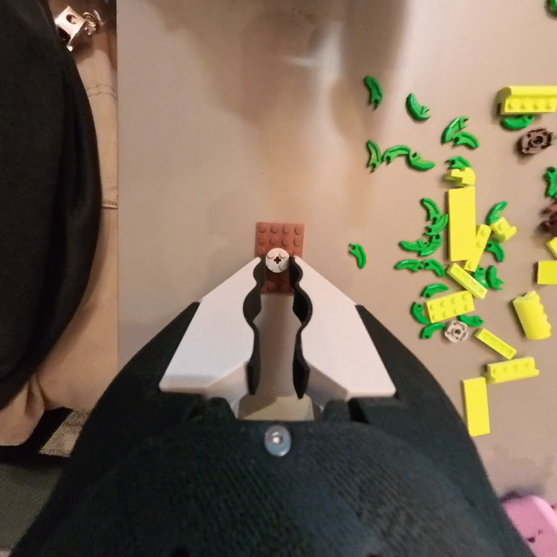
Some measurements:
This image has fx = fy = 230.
The range from the camera to the grey table at (211,150) is 15.3 cm.
The distance from the camera to pixel (280,167) is 15.5 cm.
Measured from the camera, the reddish-brown studded plate at (280,238) is 16.1 cm away.
The estimated depth of pixel (321,200) from the camera is 16.0 cm.
The estimated depth of pixel (81,55) from the camera is 16.4 cm.
The estimated depth of pixel (188,82) from the camera is 14.6 cm.
Along the camera's viewing axis, pixel (546,317) is 16.9 cm out.
From where the picture was taken, pixel (206,67) is about 14.5 cm away.
